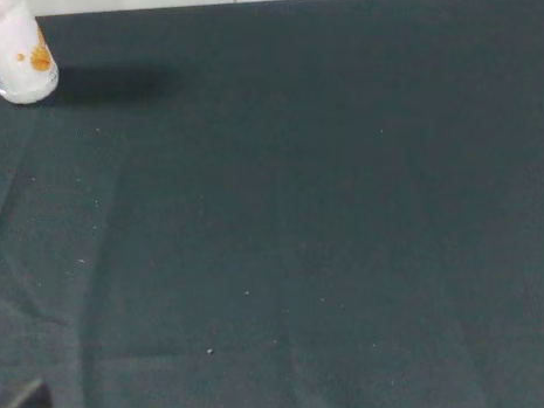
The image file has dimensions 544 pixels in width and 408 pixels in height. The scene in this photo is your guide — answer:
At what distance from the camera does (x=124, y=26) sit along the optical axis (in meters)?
0.639

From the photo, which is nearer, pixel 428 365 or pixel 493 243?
pixel 428 365

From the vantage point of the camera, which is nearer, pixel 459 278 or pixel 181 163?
pixel 459 278

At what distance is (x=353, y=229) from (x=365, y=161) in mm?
62

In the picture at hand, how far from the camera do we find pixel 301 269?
1.472 ft

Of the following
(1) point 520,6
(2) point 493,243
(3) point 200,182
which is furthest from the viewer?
(1) point 520,6

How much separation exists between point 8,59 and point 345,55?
0.258m

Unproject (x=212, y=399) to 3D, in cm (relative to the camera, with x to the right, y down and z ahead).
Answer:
(-3.3, 10.9, 39.7)

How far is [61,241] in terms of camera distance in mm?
486

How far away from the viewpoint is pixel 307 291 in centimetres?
43.7

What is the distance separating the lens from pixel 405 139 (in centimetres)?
51.3

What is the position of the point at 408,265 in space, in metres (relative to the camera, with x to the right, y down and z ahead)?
(0.085, 0.039, 0.441)

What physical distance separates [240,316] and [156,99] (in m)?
0.218

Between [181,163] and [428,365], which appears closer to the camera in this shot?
[428,365]

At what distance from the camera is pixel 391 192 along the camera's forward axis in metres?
0.482

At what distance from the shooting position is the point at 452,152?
50.1cm

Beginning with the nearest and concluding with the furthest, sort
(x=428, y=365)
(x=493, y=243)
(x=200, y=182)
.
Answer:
(x=428, y=365) → (x=493, y=243) → (x=200, y=182)

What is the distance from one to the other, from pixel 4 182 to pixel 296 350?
0.258 meters

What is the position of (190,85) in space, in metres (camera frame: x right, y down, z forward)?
(-0.066, -0.095, 0.579)

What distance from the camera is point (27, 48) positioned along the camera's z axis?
21.50 inches

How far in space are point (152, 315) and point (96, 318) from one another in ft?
0.113

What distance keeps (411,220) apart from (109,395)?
0.216 metres

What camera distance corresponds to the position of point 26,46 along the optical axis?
1.785ft
